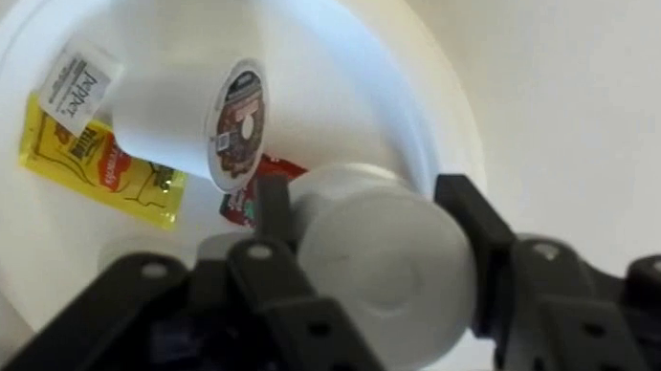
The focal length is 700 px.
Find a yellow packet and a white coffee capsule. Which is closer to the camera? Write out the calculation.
Yellow packet: at (102, 163), depth: about 30.6 cm
White coffee capsule: at (389, 274), depth: about 14.1 cm
Compare the depths: 14.1 < 30.6
Closer: white coffee capsule
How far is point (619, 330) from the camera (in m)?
0.10
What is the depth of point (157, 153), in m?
0.27
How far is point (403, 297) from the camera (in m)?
0.14
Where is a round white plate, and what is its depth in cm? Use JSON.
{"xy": [322, 21], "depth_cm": 25.5}
